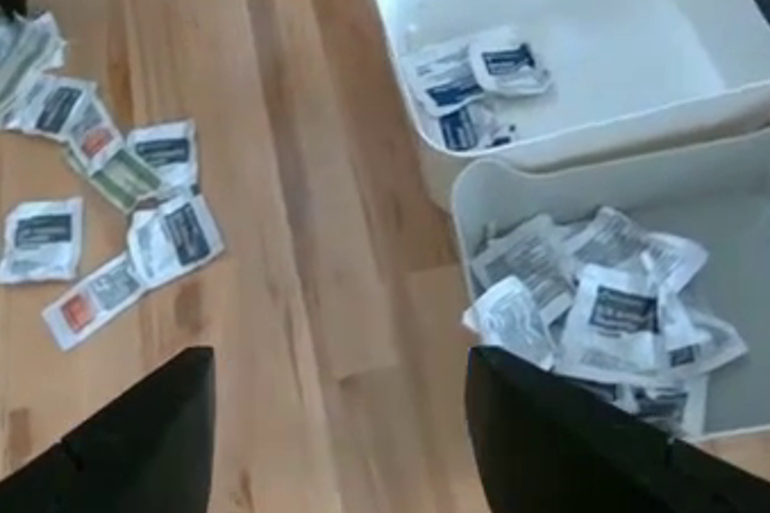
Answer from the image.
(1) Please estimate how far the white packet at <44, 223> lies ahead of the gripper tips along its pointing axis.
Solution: I'd say 13.4 in.
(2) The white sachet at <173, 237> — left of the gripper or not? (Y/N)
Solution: Y
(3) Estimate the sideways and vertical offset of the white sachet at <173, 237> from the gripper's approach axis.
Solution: It's 3.0 in left and 3.6 in down.
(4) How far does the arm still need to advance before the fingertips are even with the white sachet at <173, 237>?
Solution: About 12.4 in.
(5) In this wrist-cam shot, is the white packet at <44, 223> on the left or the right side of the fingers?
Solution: Left.
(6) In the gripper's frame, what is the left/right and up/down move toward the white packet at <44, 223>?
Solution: It's 6.3 in left and 3.6 in down.
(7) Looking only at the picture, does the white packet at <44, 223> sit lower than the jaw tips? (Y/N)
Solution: N.
